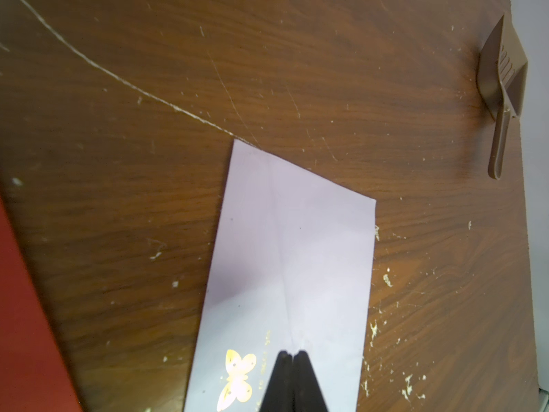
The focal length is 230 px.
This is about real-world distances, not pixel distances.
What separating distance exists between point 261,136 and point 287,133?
0.02 metres

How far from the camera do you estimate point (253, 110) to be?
127 mm

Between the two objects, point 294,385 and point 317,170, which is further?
point 317,170

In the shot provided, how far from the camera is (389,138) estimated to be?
18.5 centimetres

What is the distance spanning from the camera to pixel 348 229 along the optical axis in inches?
6.12

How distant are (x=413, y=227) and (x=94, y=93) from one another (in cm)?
22.0

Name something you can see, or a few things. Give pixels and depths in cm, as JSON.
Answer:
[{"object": "gold butterfly sticker", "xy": [237, 379], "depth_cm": 11.1}, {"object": "envelope", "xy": [291, 249], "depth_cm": 13.2}]

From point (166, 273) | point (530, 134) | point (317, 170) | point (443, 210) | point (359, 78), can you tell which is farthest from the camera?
point (530, 134)

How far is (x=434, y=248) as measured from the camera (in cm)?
20.9

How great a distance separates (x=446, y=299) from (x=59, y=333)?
0.29 metres

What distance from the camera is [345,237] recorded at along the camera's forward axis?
0.504ft

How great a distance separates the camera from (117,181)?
9.7 cm

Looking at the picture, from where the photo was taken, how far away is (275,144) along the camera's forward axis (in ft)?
0.44

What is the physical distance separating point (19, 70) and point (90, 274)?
6.8 centimetres

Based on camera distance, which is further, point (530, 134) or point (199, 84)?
point (530, 134)

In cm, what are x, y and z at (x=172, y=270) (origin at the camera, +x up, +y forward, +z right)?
(-2.6, 10.3, -4.4)

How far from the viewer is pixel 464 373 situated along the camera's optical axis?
22.5 cm

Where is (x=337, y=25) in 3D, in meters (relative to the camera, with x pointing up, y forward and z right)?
(0.114, 0.163, 0.043)
